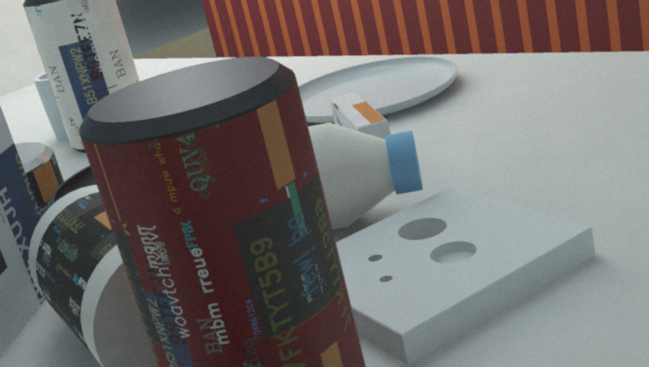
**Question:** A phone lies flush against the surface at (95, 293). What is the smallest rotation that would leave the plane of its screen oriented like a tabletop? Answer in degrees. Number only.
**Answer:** 51

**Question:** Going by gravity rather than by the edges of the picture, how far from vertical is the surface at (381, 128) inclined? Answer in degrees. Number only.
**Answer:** 0

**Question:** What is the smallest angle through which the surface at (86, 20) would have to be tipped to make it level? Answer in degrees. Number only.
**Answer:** 90

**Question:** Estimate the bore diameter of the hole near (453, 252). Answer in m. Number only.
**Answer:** 0.02

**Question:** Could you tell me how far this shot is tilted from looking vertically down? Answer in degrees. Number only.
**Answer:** 69

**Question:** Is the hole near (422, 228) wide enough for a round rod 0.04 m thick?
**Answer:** No

